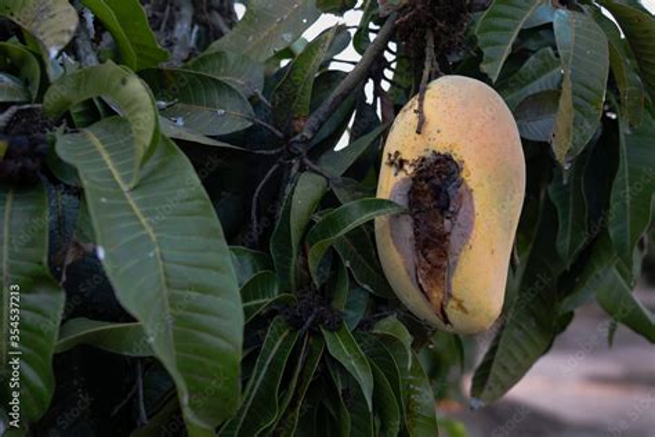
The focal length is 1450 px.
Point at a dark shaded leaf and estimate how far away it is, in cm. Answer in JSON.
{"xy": [579, 82], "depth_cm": 72.1}
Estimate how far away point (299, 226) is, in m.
0.712
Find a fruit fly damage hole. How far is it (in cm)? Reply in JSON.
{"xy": [437, 224], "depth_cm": 69.6}
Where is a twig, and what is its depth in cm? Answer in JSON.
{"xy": [347, 83], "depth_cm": 78.8}
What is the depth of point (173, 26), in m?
0.990
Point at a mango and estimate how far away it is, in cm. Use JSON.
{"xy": [451, 203], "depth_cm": 69.3}
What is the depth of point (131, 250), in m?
0.607
